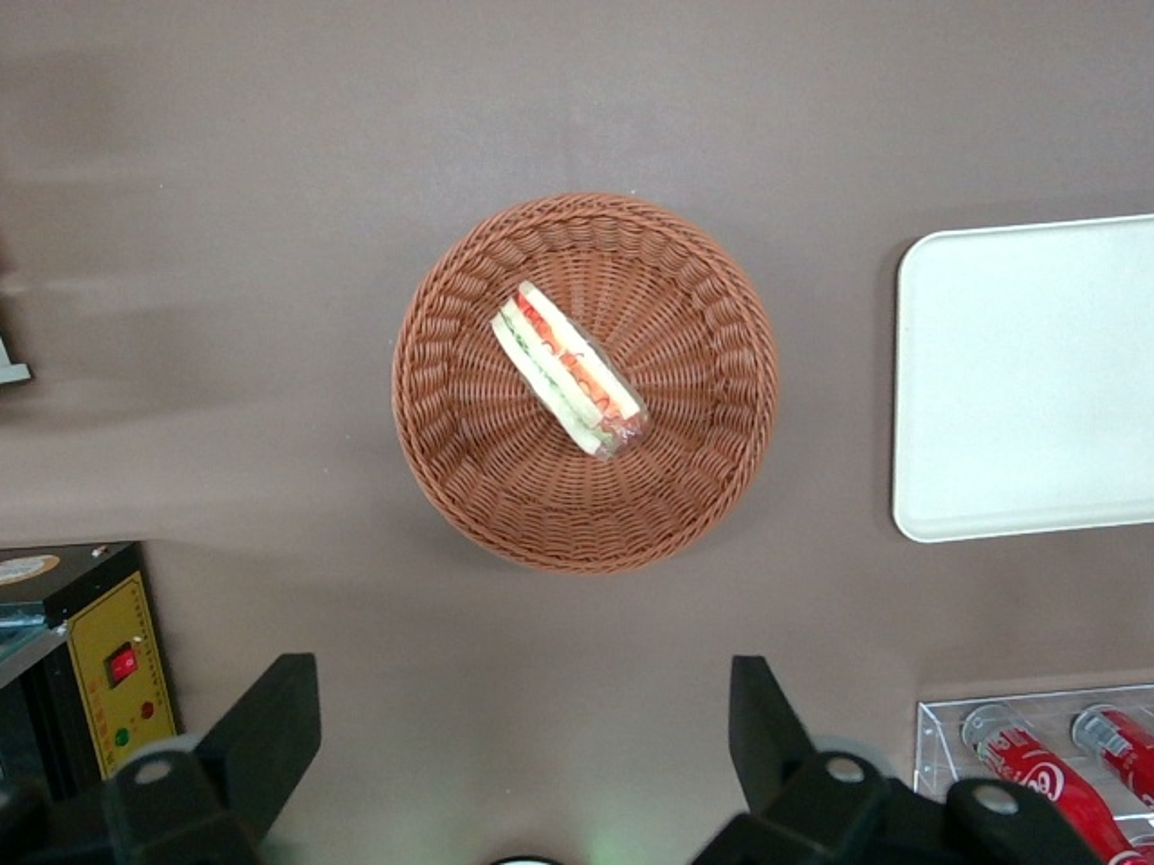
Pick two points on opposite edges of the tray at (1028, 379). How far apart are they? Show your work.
Actual size ≈ 26.6 cm
Opposite edges: (1022, 226), (1022, 534)
Size in pixels = 534 − 226 = 308 px
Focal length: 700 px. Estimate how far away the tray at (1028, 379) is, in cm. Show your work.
Depth = focal length × actual size ÷ size in pixels = 700 × 26.6 ÷ 308 = 60.5 cm
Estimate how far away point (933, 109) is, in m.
0.541
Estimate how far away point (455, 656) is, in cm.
64.2
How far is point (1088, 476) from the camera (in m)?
0.614
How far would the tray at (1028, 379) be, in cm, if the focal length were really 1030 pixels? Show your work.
Depth = focal length × actual size ÷ size in pixels = 1030 × 26.6 ÷ 308 = 89.0 cm
